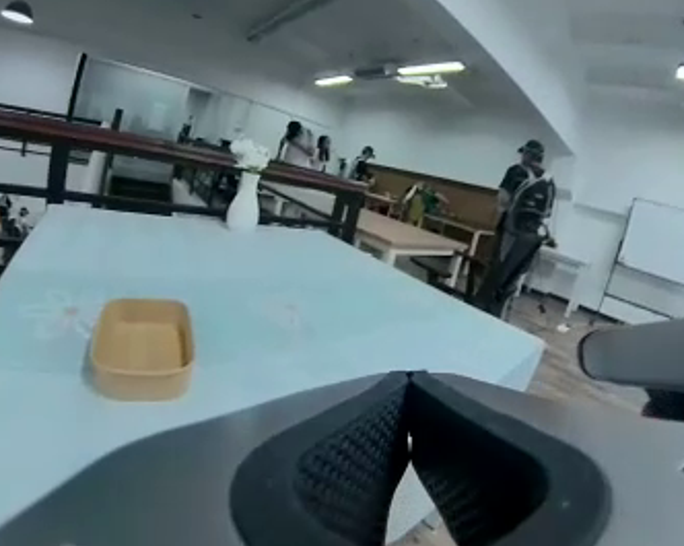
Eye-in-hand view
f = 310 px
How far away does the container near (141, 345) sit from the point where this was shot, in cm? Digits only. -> 40.1
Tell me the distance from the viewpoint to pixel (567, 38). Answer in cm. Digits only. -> 221.1
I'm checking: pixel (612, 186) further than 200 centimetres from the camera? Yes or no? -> Yes.
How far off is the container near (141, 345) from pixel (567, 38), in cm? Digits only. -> 414.2
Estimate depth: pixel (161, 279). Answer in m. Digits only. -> 0.595
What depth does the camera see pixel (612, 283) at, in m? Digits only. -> 3.089
